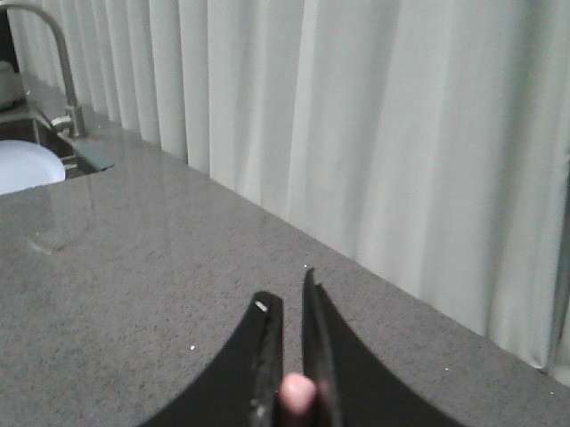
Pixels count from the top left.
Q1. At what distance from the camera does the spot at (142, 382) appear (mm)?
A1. roughly 559mm

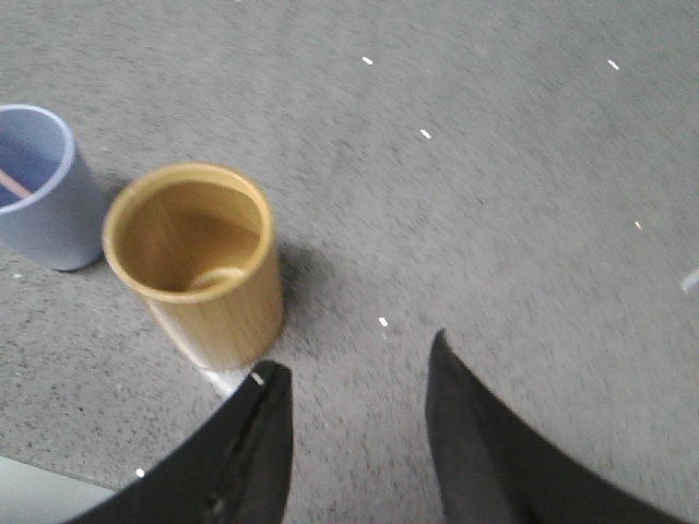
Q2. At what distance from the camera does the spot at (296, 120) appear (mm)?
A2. roughly 471mm

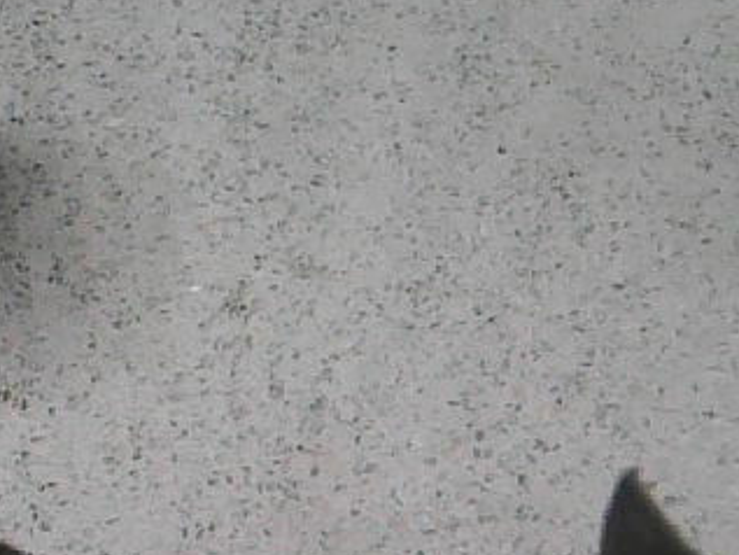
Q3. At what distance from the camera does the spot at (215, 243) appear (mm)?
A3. roughly 314mm

